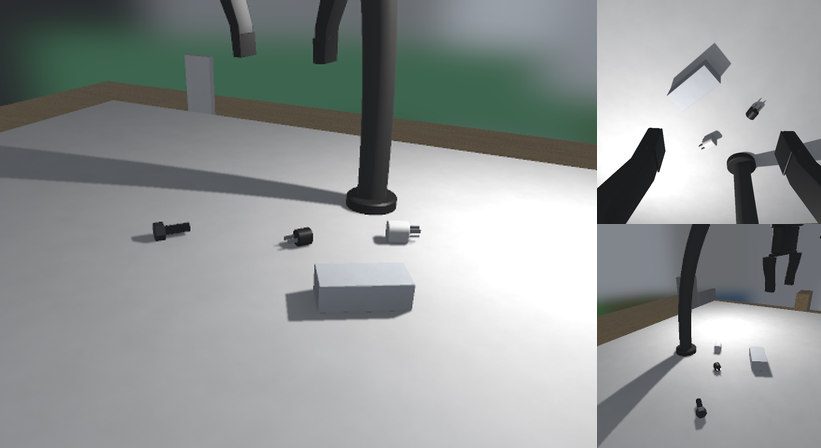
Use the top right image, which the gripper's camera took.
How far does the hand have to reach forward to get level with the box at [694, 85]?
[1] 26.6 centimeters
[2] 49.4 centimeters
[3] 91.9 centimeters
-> 1
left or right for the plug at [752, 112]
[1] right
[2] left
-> 1
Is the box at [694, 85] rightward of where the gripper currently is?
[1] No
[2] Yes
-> 1
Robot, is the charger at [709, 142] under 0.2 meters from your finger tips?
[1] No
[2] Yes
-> 1
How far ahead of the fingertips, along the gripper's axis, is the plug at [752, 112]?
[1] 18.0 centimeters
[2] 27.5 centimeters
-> 2
